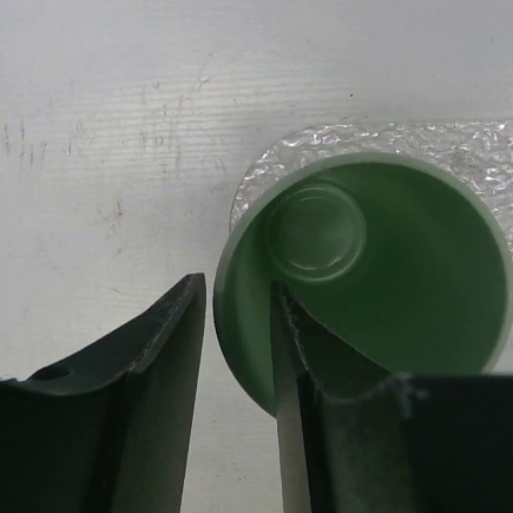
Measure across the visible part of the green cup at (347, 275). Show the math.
Physical span: about 8.9 cm
Opposite edges: (213, 302), (506, 244)
Span in the image = sqrt((506 - 213)^2 + (302 - 244)^2) = 299 px
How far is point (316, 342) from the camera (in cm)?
9.1
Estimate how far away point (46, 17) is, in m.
0.244
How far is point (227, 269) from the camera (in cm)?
13.4
